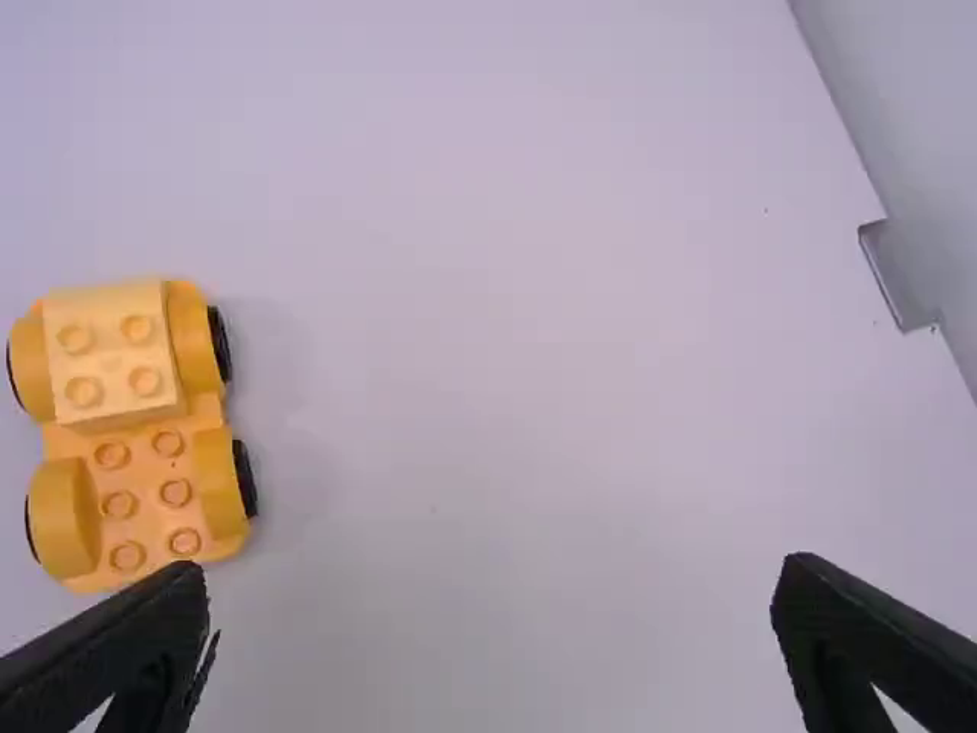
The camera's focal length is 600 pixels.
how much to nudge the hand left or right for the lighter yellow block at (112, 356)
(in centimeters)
left 11.4 centimetres

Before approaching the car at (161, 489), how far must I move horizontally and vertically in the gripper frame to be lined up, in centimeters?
left 10.4 centimetres; down 4.1 centimetres

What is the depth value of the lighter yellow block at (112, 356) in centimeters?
17.7 centimetres

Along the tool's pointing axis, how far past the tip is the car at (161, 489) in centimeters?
8.1 centimetres

